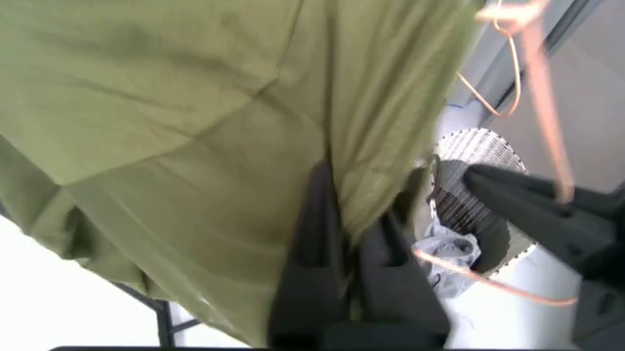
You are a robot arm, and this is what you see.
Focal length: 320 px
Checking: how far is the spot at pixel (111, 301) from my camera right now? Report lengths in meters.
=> 1.024
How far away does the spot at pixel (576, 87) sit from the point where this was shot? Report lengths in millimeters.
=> 1237
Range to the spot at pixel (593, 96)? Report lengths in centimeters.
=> 119.4
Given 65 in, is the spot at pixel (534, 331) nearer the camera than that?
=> Yes
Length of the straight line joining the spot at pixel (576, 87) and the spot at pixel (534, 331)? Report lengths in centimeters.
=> 95.5
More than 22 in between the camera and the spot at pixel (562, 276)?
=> Yes
